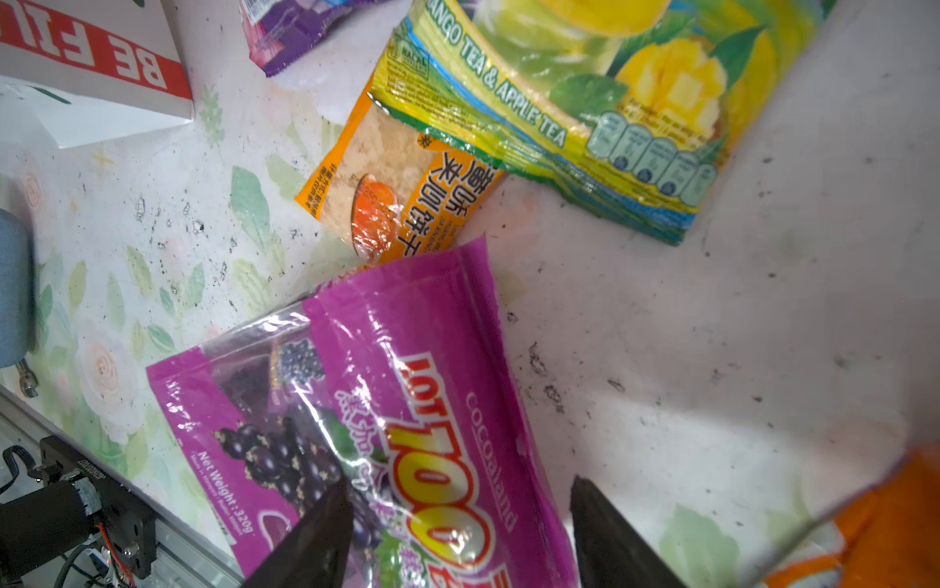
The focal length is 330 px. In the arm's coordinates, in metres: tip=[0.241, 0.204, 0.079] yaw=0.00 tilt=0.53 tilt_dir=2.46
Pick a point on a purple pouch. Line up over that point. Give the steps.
Purple pouch: at (282, 25)
Going straight down, the gripper lands at: (456, 500)
Error right in the picture ≈ -0.110 m
Error up in the picture ≈ 0.166 m
Picture right, in the arm's axes = (cos(yaw), sin(yaw)) = (cos(0.00), sin(0.00)) = (1.000, 0.000)
Picture up, in the arm's axes = (-sin(yaw), cos(yaw)) = (0.000, 1.000)
Move = error right × picture right + error up × picture up = -0.110 × (1.000, 0.000) + 0.166 × (0.000, 1.000) = (-0.110, 0.166) m
Target = tip + move = (0.241, 0.204) + (-0.110, 0.166) = (0.131, 0.370) m
Distance to move = √((-0.110)² + 0.166²) = 0.199 m
Lined up before the move (within 0.02 m)? 0.199 ≥ 0.02, so no
